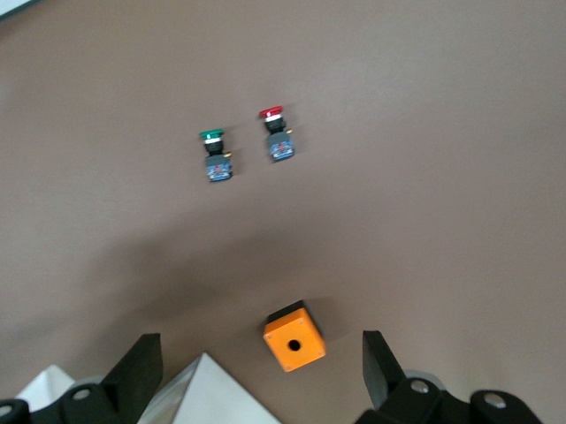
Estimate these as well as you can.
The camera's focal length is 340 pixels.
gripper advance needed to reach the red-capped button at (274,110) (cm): 36.5
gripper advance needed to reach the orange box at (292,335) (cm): 36.5
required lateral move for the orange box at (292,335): right
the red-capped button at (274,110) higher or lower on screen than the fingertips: higher
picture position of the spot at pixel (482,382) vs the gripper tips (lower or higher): lower
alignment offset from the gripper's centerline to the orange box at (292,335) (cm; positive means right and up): [2.6, -17.9]
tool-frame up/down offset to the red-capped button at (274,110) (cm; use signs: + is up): 17.1
